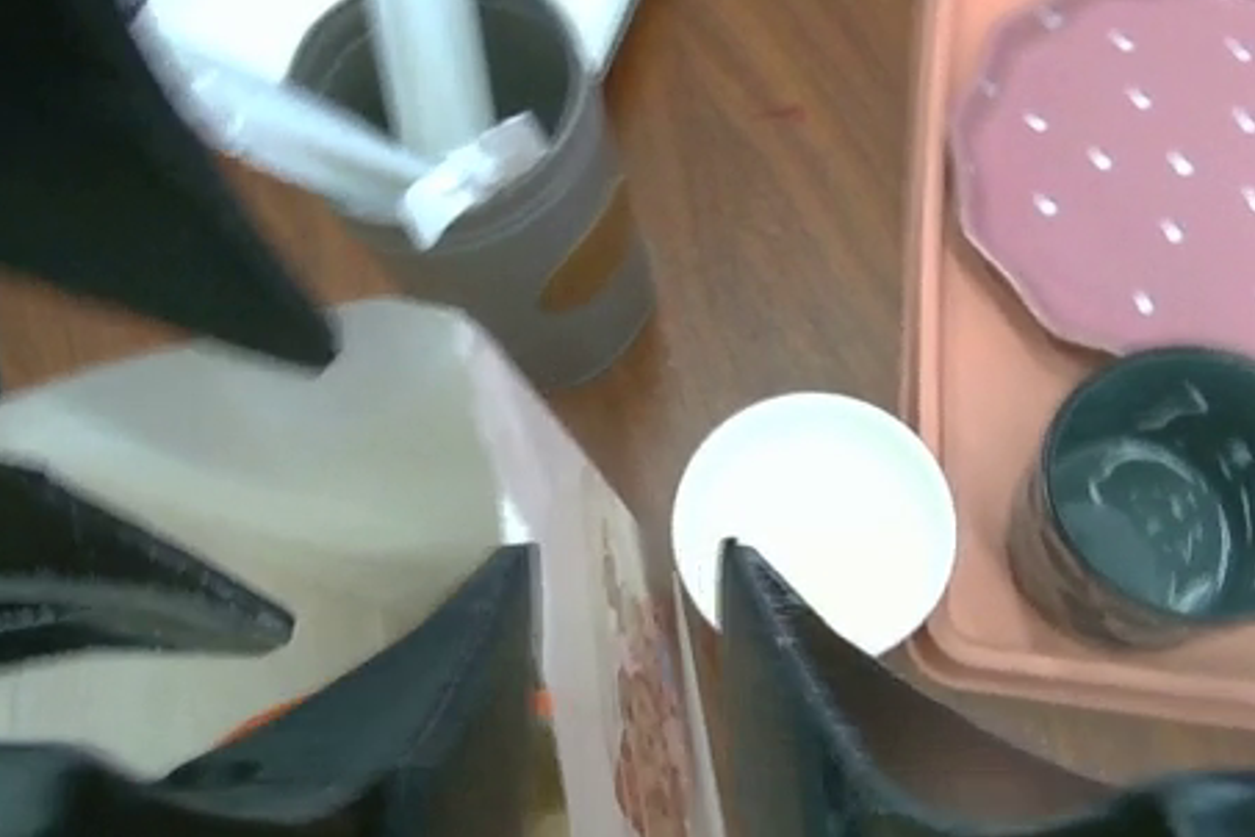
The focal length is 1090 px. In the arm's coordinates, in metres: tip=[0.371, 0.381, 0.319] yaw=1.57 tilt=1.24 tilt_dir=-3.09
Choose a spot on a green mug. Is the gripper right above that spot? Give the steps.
Green mug: pixel (1187, 505)
Spot straight below the gripper: (739, 738)
Offset right in the image ≈ 0.167 m
Offset up in the image ≈ 0.080 m
Image right, in the arm's axes = (cos(yaw), sin(yaw)) = (cos(1.57), sin(1.57)) = (0.001, 1.000)
Image up, in the arm's axes = (-sin(yaw), cos(yaw)) = (-1.000, 0.001)
Move = offset right × image right + offset up × image up = 0.167 × (0.001, 1.000) + 0.080 × (-1.000, 0.001) = (-0.080, 0.167) m
Goal = tip + move = (0.371, 0.381) + (-0.080, 0.167) = (0.291, 0.548) m
Length of the move = √((-0.080)² + 0.167²) = 0.185 m
Lined up (within 0.02 m)? 0.185 ≥ 0.02, so no
